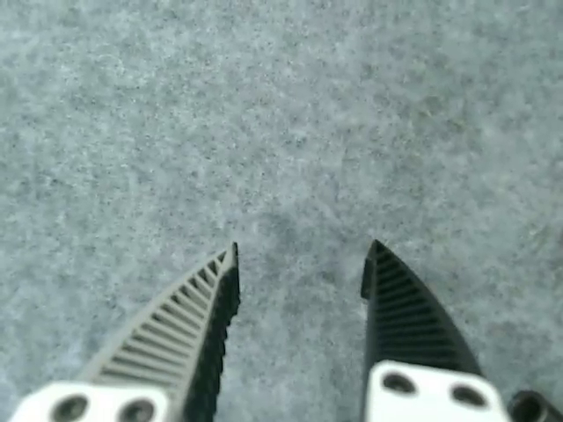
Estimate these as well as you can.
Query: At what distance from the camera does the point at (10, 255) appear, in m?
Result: 0.150 m.
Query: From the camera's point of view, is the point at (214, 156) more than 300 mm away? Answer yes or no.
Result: No.
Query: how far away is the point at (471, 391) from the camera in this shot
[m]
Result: 0.075 m.
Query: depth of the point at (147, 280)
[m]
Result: 0.152 m.
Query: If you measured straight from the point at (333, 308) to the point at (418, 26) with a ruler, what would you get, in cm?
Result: 11.7 cm.
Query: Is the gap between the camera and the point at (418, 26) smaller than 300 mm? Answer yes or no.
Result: Yes.
